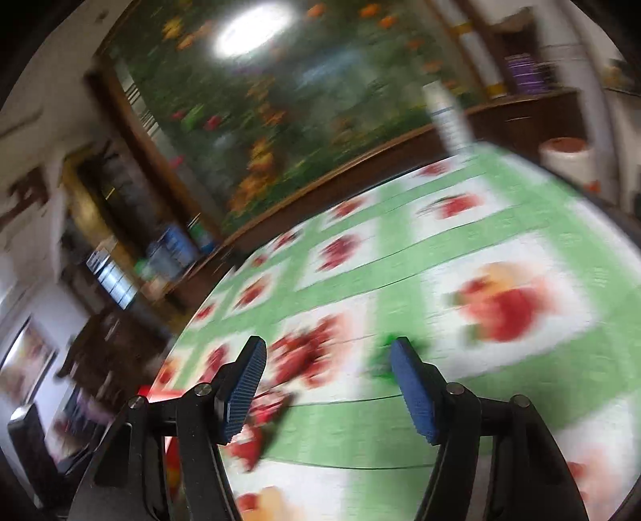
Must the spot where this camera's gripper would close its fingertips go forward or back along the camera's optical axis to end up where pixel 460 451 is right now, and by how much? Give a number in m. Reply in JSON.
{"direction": "back", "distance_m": 0.083}

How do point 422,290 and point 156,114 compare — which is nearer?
point 422,290

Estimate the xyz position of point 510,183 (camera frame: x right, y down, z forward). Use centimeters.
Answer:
(26.8, -13.4, 26.7)

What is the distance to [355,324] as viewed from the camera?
257 mm

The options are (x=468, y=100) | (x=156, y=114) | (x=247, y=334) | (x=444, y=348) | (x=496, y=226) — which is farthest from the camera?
(x=156, y=114)

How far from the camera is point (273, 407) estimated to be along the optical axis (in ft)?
0.68

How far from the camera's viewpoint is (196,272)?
1496mm

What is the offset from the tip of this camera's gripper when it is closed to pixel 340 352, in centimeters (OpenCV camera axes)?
(1.3, 4.0, 10.8)

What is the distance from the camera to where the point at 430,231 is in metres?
0.30

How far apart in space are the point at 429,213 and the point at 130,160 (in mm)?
1933

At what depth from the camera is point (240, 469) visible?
0.573 feet

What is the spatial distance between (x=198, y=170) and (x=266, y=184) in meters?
0.49

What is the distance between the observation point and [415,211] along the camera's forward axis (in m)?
0.37

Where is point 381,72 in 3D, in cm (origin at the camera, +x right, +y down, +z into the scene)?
(27.6, -102.0, 90.0)

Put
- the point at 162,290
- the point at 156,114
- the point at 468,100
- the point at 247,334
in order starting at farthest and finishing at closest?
the point at 162,290
the point at 156,114
the point at 468,100
the point at 247,334

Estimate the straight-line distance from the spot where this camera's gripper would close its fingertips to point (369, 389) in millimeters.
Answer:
88

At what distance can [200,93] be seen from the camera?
98.4 cm

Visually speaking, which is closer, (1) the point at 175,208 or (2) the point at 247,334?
(2) the point at 247,334

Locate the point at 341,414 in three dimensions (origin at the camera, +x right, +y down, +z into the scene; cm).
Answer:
(1.2, 11.4, 18.0)

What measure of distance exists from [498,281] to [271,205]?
1337 mm

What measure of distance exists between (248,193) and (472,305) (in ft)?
4.58

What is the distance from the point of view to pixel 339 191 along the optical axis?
121.8cm

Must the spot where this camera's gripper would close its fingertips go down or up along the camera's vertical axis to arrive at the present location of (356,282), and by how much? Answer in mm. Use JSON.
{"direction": "up", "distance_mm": 28}

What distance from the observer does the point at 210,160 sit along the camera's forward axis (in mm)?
1257

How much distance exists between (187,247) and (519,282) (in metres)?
1.87

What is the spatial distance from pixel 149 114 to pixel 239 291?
1.57 metres

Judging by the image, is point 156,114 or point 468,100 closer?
point 468,100
